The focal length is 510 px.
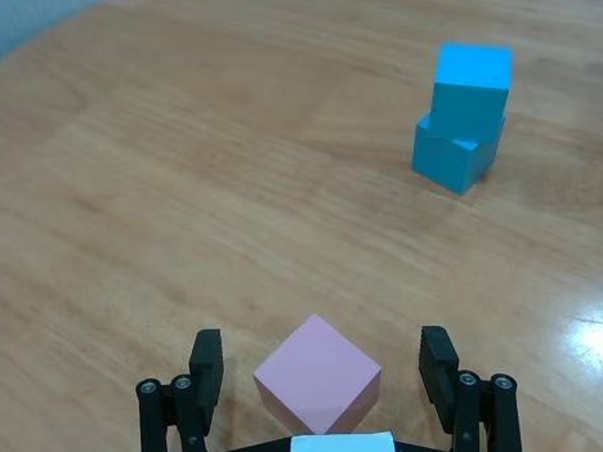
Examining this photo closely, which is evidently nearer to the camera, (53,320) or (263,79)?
(53,320)

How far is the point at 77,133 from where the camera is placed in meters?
0.30

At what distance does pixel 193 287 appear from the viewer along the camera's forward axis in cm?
22.6

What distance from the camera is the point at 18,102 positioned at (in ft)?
1.08

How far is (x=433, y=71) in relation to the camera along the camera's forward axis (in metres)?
0.31

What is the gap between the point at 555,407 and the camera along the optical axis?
7.17 inches

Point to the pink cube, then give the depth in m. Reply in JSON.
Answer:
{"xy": [318, 375], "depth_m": 0.164}

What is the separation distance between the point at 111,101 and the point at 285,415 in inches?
9.42

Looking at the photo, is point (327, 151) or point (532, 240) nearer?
point (532, 240)

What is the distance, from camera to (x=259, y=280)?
226 millimetres

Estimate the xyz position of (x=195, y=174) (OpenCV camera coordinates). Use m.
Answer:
(-0.058, -0.028, 0.271)

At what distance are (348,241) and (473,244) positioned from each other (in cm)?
5.6

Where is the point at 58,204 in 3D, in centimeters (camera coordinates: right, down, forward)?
(-13.0, -1.2, 26.6)

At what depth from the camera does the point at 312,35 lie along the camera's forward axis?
1.141 ft

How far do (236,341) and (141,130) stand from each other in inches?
6.11

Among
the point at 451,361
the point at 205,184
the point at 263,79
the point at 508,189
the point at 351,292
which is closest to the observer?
the point at 451,361

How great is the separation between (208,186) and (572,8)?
0.28 metres

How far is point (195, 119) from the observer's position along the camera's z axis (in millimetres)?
301
